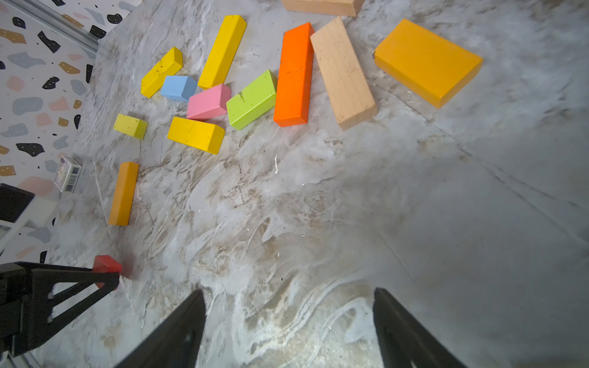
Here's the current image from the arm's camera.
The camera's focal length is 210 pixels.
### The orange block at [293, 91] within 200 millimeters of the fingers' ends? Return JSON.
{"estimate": true}

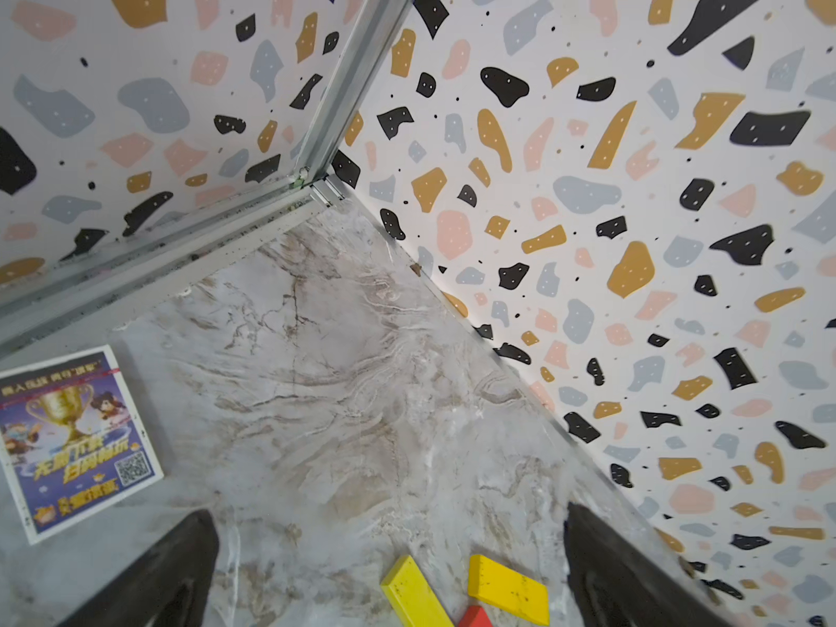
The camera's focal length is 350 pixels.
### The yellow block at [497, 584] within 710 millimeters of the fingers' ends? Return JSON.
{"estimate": true}

